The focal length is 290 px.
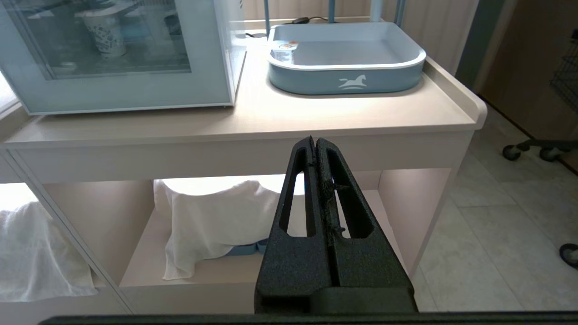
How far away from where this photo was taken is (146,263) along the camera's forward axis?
0.871 meters

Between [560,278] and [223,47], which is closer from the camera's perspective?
[223,47]

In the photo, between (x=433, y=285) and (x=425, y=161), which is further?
(x=433, y=285)

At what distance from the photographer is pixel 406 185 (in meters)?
0.802

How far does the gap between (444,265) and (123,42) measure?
1.401 metres

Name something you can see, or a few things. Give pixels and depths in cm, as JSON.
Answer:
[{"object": "tabletop", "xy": [352, 119], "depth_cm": 52.4}]

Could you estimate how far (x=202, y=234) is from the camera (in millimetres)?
806

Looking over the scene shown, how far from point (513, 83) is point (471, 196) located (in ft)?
3.482

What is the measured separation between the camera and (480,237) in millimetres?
1390

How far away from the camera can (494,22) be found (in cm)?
205.5

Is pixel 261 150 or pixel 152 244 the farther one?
pixel 152 244

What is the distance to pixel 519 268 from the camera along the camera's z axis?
4.183 ft

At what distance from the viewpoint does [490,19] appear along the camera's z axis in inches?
80.41

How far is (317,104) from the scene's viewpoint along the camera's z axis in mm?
568

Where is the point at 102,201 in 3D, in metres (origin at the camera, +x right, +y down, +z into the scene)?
(-0.484, 0.102, 0.767)

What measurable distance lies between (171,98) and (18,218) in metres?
0.618

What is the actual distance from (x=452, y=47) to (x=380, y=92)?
0.713 m

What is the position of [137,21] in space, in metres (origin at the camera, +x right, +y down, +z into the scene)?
(-0.237, -0.221, 0.464)
